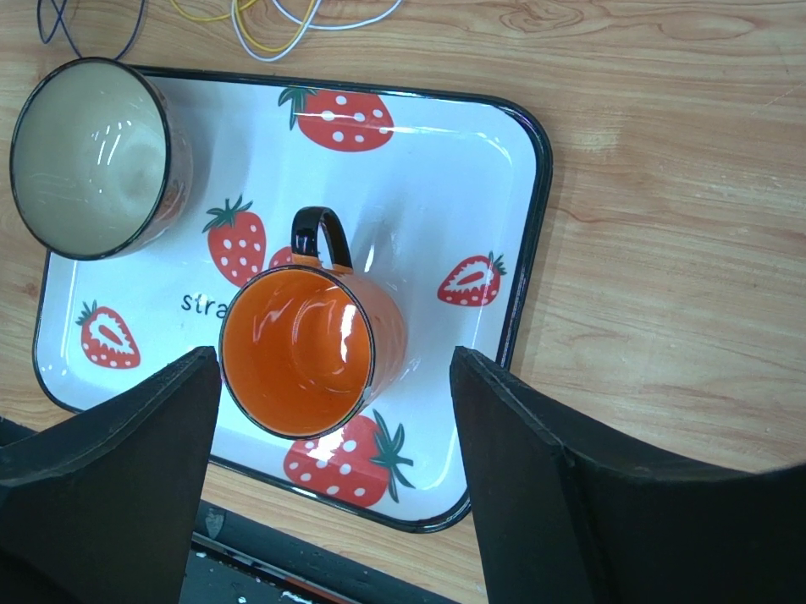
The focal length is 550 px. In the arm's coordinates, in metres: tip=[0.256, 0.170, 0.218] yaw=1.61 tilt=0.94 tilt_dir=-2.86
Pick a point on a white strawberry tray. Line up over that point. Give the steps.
White strawberry tray: at (427, 165)
Going straight down, the gripper lands at: (441, 330)
Offset right in the image ~ -0.007 m
Offset up in the image ~ 0.103 m
Image right, in the arm's axes = (cos(yaw), sin(yaw)) = (cos(1.61), sin(1.61)) = (-0.039, 0.999)
Image up, in the arm's axes = (-sin(yaw), cos(yaw)) = (-0.999, -0.039)
Move = offset right * image right + offset up * image up = -0.007 * (-0.039, 0.999) + 0.103 * (-0.999, -0.039) = (-0.103, -0.011) m
Goal = tip + move = (0.256, 0.170) + (-0.103, -0.011) = (0.153, 0.159) m
Length of the move = sqrt((-0.103)**2 + (-0.011)**2) = 0.104 m
Lined up before moving (within 0.02 m)? 0.104 >= 0.02, so no
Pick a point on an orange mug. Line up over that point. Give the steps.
Orange mug: at (313, 327)
Going straight down, the gripper lands at: (441, 330)
Offset right in the image ~ -0.077 m
Offset up in the image ~ 0.003 m
Image right, in the arm's axes = (cos(yaw), sin(yaw)) = (cos(1.61), sin(1.61)) = (-0.039, 0.999)
Image up, in the arm's axes = (-sin(yaw), cos(yaw)) = (-0.999, -0.039)
Move = offset right * image right + offset up * image up = -0.077 * (-0.039, 0.999) + 0.003 * (-0.999, -0.039) = (0.000, -0.077) m
Goal = tip + move = (0.256, 0.170) + (0.000, -0.077) = (0.256, 0.093) m
Length of the move = sqrt(0.000**2 + (-0.077)**2) = 0.077 m
Lined up before moving (within 0.02 m)? 0.077 >= 0.02, so no
